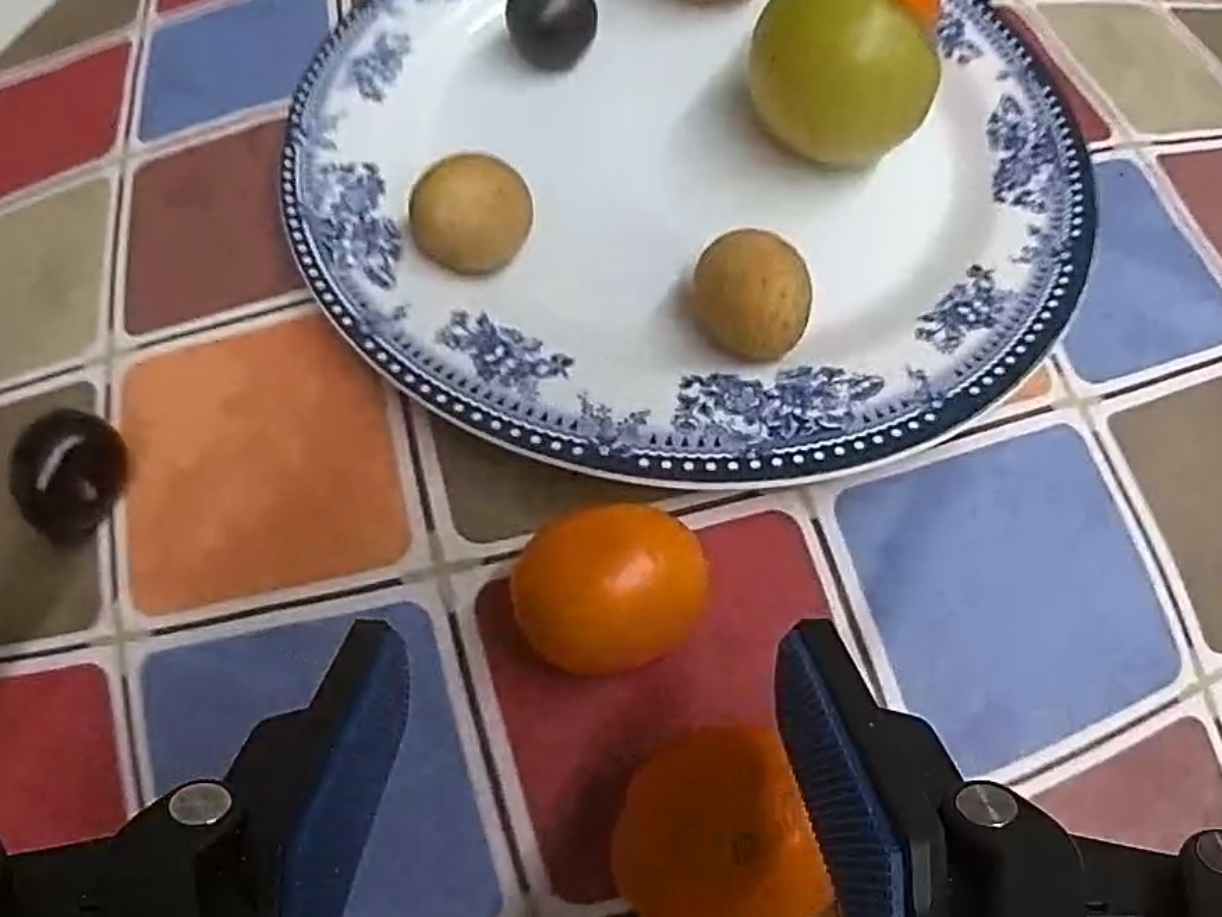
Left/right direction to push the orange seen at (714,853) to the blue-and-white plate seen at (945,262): right.
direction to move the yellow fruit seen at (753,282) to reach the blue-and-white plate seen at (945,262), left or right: right
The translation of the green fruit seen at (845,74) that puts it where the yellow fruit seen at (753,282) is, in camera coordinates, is 2.5 centimetres left, 5.1 centimetres down and 0.9 centimetres back.
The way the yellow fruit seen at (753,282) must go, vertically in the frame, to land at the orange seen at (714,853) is down.
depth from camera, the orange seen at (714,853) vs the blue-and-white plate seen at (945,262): closer
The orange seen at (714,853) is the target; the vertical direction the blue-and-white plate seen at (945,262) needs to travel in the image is down.
